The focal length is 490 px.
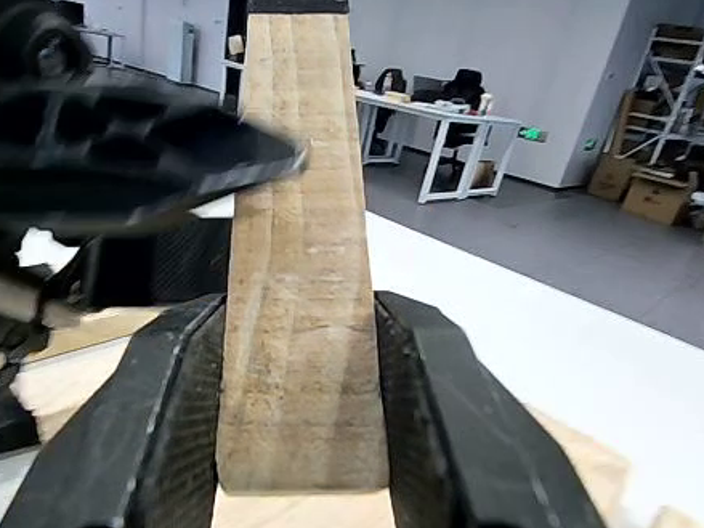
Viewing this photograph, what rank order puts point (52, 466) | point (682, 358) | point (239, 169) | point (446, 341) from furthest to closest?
point (682, 358) → point (239, 169) → point (446, 341) → point (52, 466)

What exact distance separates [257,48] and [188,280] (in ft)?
0.218

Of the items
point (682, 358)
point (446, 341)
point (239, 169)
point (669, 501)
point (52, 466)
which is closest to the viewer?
point (52, 466)

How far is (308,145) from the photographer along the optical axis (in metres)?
0.117

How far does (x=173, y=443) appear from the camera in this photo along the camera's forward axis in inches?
2.31

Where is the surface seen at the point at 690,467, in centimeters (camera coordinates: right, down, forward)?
(19.8, 12.0, 30.4)

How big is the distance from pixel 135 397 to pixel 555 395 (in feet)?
1.098

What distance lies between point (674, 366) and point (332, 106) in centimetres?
41.6

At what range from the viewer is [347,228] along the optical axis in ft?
0.346

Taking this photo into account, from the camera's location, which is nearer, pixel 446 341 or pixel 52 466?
pixel 52 466

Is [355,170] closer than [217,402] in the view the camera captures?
No

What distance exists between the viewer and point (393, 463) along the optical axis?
79mm

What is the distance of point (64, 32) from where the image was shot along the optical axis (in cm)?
12.8

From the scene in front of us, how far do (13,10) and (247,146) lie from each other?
7.9cm

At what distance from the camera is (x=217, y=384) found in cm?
8.4

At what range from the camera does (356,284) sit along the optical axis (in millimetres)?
98

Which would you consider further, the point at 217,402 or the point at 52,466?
the point at 217,402

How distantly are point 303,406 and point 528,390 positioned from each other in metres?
0.293

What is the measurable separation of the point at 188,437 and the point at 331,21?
0.120 meters

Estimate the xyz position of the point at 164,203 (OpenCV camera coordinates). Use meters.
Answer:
(-0.036, -0.012, 0.090)

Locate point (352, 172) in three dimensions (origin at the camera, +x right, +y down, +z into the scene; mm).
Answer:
(0, -21, 114)

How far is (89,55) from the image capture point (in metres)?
0.136

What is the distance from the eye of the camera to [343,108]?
0.125 meters
